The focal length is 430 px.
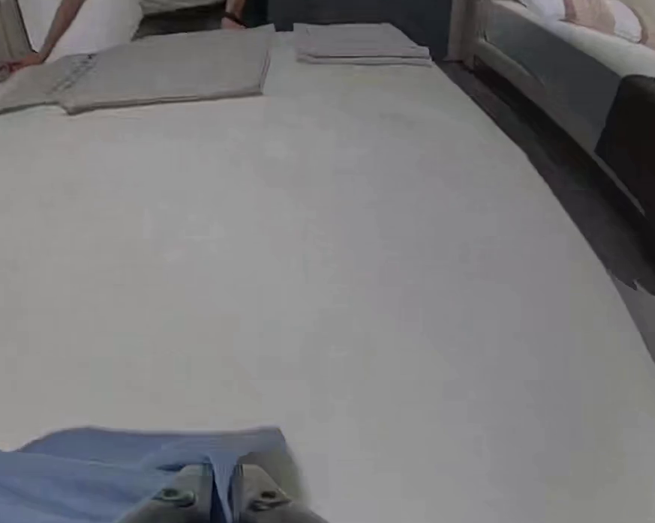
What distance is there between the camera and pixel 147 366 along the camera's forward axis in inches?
12.06

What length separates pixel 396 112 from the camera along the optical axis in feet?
2.21

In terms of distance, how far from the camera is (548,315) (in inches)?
14.89

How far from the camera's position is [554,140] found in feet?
6.09

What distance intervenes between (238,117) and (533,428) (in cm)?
57.3

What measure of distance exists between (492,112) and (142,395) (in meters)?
2.27

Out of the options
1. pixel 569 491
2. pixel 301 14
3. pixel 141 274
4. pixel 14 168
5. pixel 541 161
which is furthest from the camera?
pixel 301 14

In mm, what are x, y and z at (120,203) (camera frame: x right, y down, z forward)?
(-242, -72, 460)

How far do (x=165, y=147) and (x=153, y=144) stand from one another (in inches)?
1.09

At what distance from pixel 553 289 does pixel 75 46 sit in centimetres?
293.9

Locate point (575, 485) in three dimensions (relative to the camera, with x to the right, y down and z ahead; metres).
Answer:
(0.195, 0.159, 0.262)

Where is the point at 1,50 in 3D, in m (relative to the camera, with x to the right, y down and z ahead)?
(-1.849, -1.328, 1.824)

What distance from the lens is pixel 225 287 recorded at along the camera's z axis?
37.4cm

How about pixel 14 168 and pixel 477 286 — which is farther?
pixel 14 168

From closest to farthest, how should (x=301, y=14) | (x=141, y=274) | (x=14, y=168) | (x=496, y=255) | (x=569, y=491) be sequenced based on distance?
(x=569, y=491) → (x=141, y=274) → (x=496, y=255) → (x=14, y=168) → (x=301, y=14)

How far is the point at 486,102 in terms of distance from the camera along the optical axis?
219.6 centimetres

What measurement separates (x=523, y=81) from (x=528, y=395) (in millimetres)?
2151

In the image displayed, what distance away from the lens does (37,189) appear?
0.48 metres

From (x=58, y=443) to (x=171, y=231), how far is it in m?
0.25

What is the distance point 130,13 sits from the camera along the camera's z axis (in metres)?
2.16

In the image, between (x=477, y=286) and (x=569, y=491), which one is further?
(x=477, y=286)

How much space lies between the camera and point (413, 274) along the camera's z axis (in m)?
0.40

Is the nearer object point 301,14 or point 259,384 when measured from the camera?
point 259,384
